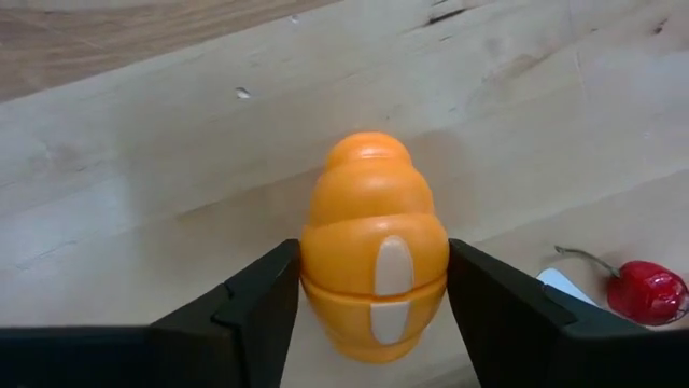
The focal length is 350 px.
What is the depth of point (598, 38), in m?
0.113
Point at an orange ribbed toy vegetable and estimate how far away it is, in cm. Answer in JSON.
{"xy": [374, 237], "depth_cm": 8.8}
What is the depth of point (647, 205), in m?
0.134
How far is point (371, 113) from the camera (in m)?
0.109
